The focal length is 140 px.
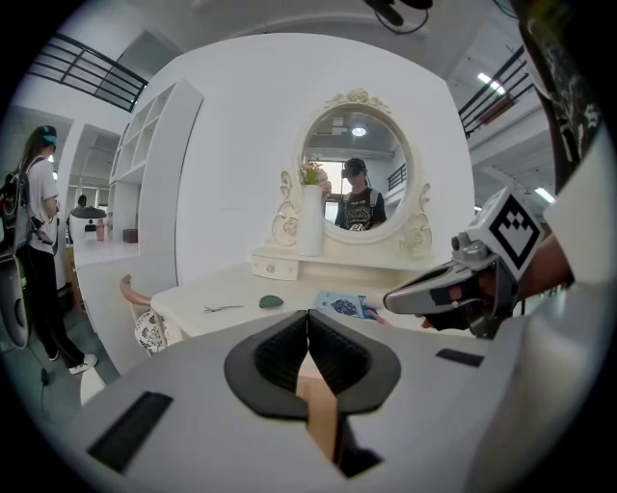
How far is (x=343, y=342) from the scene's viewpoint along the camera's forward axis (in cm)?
6.7

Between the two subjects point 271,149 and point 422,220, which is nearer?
point 422,220

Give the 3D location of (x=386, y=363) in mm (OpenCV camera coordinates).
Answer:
(33, 51, 47)

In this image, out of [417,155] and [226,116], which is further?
[226,116]

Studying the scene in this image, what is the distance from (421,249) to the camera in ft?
1.640

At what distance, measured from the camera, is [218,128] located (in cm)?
63.9

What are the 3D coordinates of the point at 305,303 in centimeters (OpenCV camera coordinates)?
(-0.5, 14.7, 33.7)

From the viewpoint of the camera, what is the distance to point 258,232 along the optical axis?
2.047 feet

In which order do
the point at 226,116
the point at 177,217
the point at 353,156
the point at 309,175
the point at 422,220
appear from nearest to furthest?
the point at 309,175 → the point at 422,220 → the point at 353,156 → the point at 226,116 → the point at 177,217

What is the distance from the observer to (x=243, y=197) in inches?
24.76

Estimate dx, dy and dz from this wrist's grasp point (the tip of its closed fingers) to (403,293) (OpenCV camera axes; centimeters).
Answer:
(9.7, 0.1, 2.8)

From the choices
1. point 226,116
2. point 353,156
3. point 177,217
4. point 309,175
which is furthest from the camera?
point 177,217

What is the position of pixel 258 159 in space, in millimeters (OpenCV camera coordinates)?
(-223, -389, 600)

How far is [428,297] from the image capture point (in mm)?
116

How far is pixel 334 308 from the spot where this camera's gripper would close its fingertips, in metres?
0.232

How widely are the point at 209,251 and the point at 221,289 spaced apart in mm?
453

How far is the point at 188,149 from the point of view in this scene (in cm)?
69.3

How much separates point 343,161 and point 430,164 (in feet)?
1.294

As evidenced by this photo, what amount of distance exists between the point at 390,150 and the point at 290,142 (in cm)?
44.5

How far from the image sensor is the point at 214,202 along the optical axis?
0.669 m

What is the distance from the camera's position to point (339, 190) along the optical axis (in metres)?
0.584

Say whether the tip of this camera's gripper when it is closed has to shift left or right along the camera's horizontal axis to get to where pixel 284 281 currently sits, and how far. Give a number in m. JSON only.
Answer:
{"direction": "left", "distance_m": 0.082}

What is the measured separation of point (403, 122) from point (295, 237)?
71.1 cm

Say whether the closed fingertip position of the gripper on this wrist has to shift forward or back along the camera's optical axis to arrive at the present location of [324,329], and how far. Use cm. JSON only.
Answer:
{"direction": "back", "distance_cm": 2.8}

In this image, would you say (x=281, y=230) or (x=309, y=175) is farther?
(x=281, y=230)

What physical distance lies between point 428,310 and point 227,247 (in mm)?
762

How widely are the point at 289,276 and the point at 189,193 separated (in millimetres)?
801
